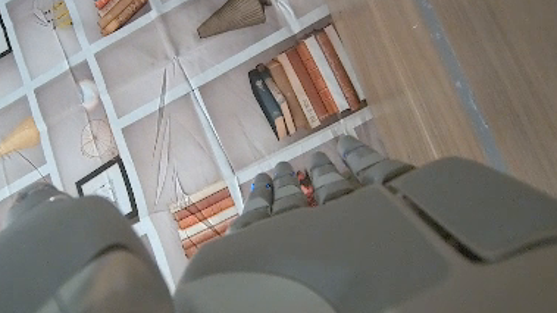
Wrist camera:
What's the 3D distance point (131, 204) to point (331, 30)?
1. 285 mm 2. 434 mm
2
which one is more distant point (547, 44) or point (43, 33)
1. point (43, 33) 2. point (547, 44)
1
Depth of point (331, 30) from the viewer?
1. 377 mm 2. 264 mm 3. 539 mm 4. 184 mm
3
What is the depth value of point (434, 22)?
1. 129 mm 2. 262 mm 3. 64 mm
2
